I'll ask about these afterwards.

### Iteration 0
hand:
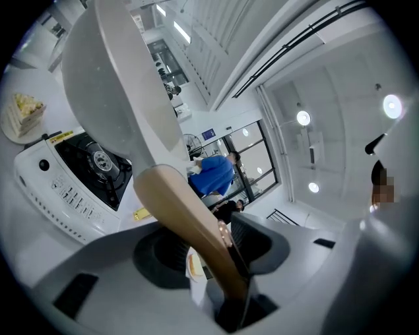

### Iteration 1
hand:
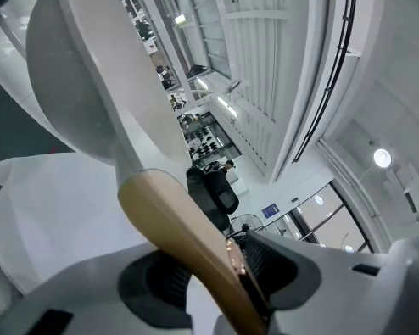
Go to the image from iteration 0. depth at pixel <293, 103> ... 9 feet.
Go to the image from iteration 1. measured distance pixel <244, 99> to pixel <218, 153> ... 8 feet.
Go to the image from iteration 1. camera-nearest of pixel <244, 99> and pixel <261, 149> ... Pixel <244, 99>.
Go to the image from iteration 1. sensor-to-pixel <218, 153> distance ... 17 feet.
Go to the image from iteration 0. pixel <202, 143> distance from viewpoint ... 12 feet.
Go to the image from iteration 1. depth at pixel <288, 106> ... 5 feet.
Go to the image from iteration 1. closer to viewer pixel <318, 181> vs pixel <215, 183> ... Pixel <215, 183>.
